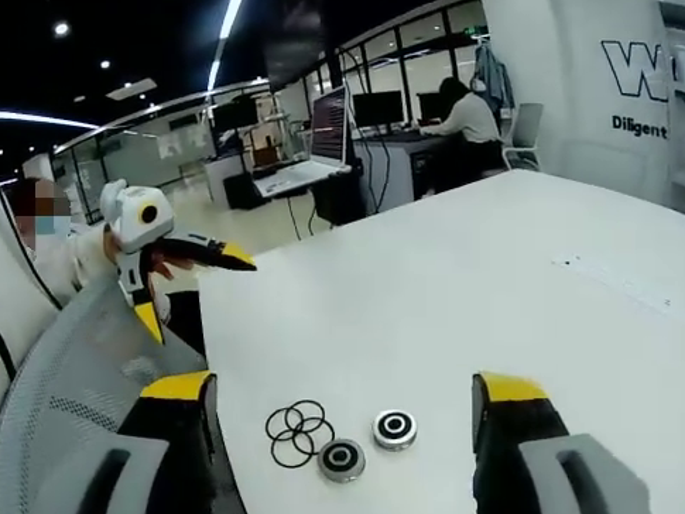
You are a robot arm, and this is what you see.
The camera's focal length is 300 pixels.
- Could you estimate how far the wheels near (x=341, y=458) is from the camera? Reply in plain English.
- Relative to the camera, the wheels near (x=341, y=458) sits at a depth of 9 inches.
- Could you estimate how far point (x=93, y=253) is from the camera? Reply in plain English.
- Relative to the camera, point (x=93, y=253) sits at a depth of 11 inches.
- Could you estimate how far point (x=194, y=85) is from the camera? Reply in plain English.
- Relative to the camera, point (x=194, y=85) sits at a depth of 177 inches.
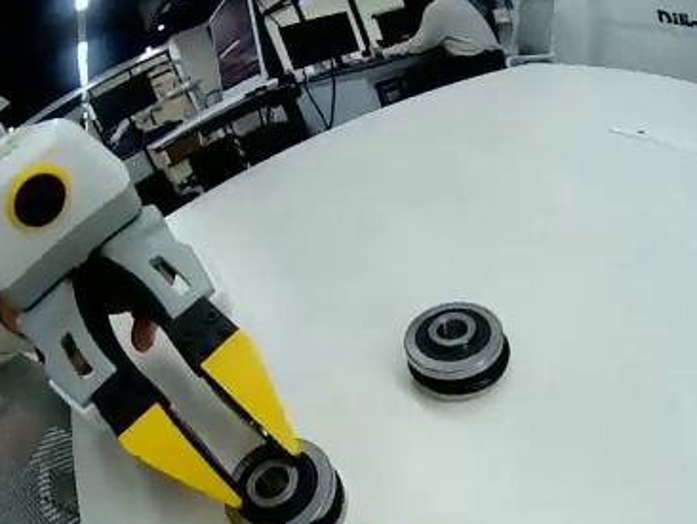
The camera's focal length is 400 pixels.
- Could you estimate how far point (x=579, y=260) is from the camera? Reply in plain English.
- Relative to the camera, point (x=579, y=260) sits at a depth of 8 inches.
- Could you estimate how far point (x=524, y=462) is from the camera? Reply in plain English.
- Relative to the camera, point (x=524, y=462) sits at a depth of 5 inches.
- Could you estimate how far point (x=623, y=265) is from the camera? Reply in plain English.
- Relative to the camera, point (x=623, y=265) sits at a depth of 7 inches.
